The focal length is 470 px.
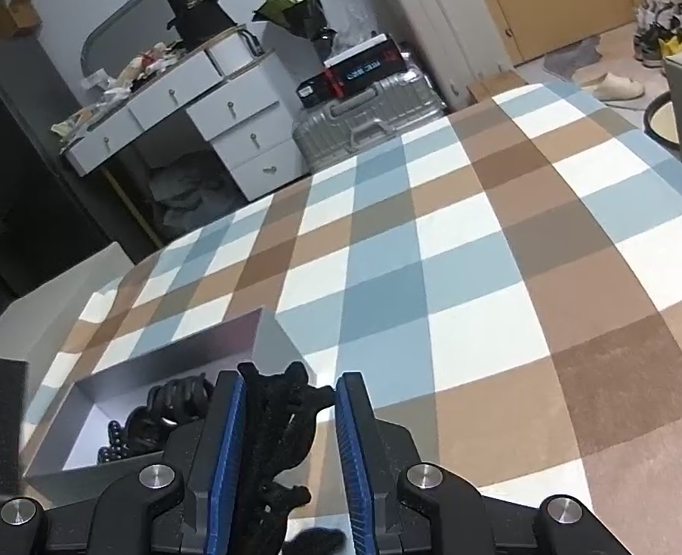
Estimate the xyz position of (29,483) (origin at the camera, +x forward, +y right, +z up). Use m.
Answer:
(0.234, -0.200, -0.139)

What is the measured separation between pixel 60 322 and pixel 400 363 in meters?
0.52

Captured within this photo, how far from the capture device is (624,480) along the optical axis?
0.15 m

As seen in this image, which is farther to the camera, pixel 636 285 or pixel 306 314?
pixel 306 314

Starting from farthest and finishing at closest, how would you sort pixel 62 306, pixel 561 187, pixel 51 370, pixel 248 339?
pixel 62 306 > pixel 51 370 > pixel 561 187 > pixel 248 339

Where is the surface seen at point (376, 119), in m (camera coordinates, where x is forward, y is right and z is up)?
(1.397, 0.117, 0.490)

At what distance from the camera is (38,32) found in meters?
1.81

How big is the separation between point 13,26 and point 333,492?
8.288ft

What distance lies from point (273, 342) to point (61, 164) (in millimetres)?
2043

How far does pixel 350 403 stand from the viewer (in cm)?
10.1

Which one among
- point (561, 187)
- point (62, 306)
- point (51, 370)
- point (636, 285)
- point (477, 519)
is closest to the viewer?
point (477, 519)

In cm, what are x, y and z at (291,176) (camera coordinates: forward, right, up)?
(179.9, -19.3, 39.7)

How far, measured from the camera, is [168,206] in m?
2.00

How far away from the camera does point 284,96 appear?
5.488 feet

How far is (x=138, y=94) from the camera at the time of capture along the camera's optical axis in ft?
5.21

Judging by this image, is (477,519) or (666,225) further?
(666,225)

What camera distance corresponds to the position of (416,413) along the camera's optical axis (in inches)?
9.26

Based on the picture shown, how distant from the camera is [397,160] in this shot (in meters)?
0.52

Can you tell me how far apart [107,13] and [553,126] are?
2226 mm

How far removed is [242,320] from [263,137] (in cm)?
155.7

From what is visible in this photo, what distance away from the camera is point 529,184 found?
1.142 ft

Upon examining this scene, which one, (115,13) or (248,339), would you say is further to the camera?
(115,13)

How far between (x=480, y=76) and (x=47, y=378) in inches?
61.03
